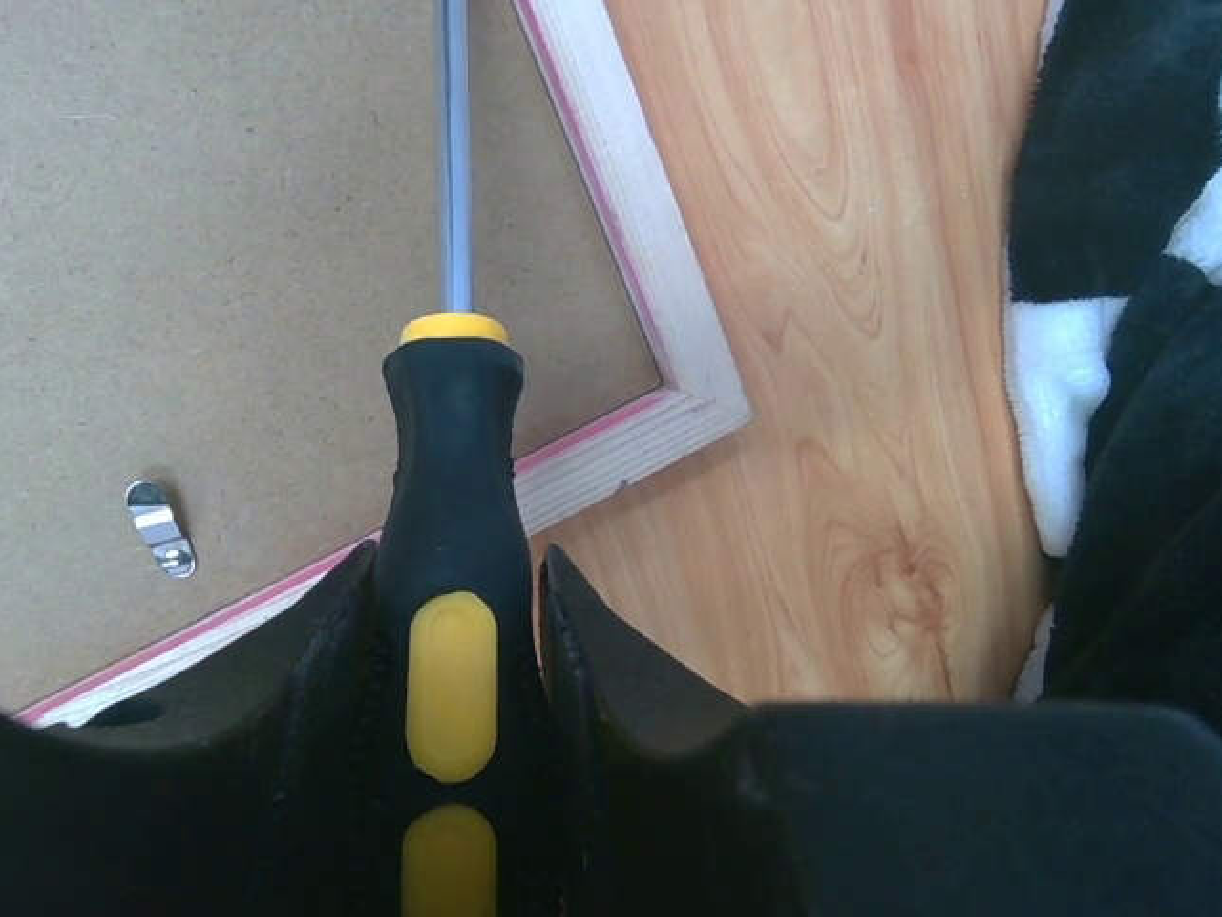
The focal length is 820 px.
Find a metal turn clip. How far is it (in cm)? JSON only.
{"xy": [161, 533], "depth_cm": 17.0}
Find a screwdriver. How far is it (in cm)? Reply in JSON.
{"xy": [459, 746], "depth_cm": 10.1}
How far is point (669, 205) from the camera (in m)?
0.172
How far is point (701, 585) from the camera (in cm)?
21.4
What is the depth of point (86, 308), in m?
0.160
